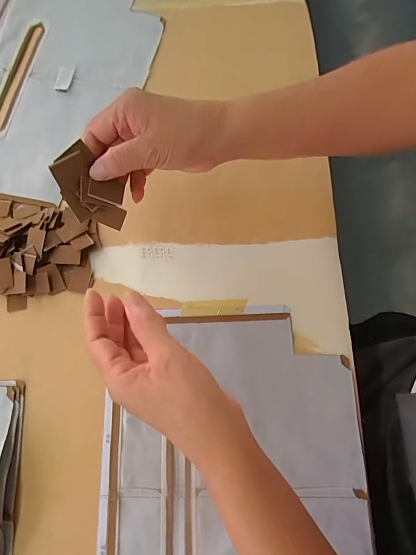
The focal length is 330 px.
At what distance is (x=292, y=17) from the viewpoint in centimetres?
52.0

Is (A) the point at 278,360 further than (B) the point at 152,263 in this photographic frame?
No

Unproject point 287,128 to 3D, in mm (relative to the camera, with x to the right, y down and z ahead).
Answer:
(70, -127, 340)

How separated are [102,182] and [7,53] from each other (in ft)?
1.045

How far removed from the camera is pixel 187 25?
515 mm

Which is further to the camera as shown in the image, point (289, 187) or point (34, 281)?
point (289, 187)

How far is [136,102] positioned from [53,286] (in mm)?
197

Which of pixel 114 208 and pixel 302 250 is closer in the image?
pixel 114 208

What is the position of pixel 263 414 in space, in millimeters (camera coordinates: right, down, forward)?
(54, 134, 306)

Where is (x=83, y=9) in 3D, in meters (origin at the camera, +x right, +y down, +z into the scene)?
(-0.174, -0.354, 0.527)

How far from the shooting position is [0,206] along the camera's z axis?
405 millimetres

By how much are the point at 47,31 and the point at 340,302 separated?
1.737ft

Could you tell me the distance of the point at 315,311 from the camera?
1.174 feet

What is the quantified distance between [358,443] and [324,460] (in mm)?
35

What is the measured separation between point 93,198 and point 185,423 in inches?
8.86

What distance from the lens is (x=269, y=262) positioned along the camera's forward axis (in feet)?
1.251

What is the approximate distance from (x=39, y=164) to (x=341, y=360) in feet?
1.367

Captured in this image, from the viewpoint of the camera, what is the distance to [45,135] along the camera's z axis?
448 millimetres

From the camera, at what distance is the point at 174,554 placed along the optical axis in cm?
26.1

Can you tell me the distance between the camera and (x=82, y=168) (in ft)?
1.036

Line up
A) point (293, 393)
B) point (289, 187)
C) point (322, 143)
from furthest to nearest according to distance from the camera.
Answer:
point (289, 187), point (322, 143), point (293, 393)

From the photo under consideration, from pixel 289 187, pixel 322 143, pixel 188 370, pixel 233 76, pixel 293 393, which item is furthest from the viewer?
pixel 233 76

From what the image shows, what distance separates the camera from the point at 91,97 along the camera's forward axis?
466 millimetres
